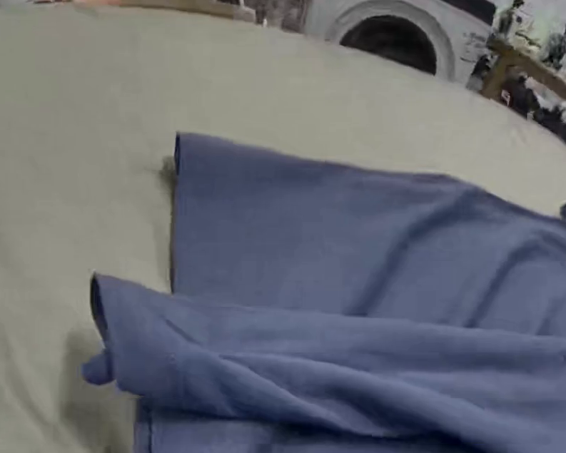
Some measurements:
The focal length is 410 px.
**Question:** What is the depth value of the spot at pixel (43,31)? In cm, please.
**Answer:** ~51.2 cm

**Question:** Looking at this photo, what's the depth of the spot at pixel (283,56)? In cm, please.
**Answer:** ~61.8 cm

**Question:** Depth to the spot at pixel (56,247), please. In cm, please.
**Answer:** ~19.1 cm

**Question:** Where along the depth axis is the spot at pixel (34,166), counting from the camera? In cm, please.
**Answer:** ~23.9 cm

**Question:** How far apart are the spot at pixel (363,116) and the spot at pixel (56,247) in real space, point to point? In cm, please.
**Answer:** ~38.7 cm

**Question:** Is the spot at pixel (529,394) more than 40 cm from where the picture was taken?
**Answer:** No

